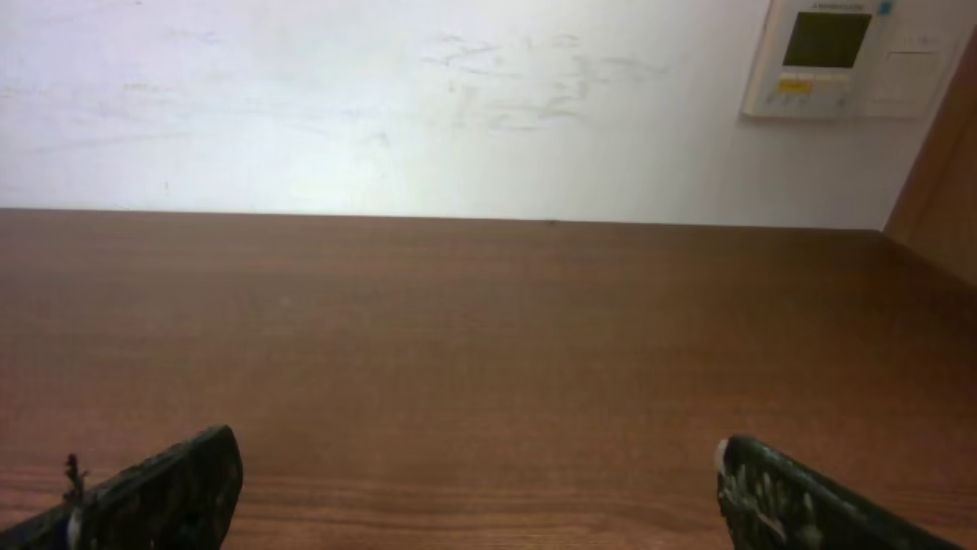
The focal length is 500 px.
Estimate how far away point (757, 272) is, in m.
0.539
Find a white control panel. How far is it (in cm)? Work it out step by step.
Pixel: (832, 55)
Endpoints: (757, 55), (879, 60)
Size in the image = sqrt((879 - 757)**2 + (60 - 55)**2) = 122 px
Real size ~ 13.7 cm
Distance from the camera = focal length * real size / size in the image = 500 * 13.7 / 122 = 56.1 cm
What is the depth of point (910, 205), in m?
0.620
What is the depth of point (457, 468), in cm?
29.9
